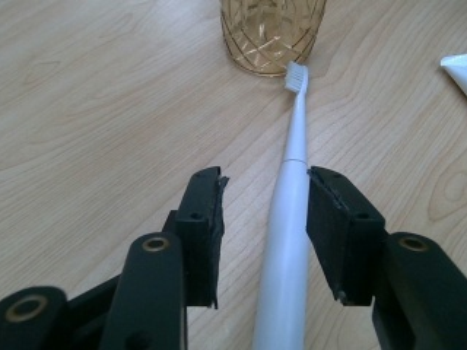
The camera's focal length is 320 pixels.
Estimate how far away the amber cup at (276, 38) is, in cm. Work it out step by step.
Actual size ~ 6.6 cm
Edge pixels: (224, 38), (315, 38)
Apparent size = 315 - 224 = 91 px
Depth = focal length * actual size / apparent size = 320 * 6.6 / 91 = 23.2 cm
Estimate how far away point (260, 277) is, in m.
0.18
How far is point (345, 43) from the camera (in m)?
0.26
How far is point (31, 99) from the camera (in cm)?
23.6
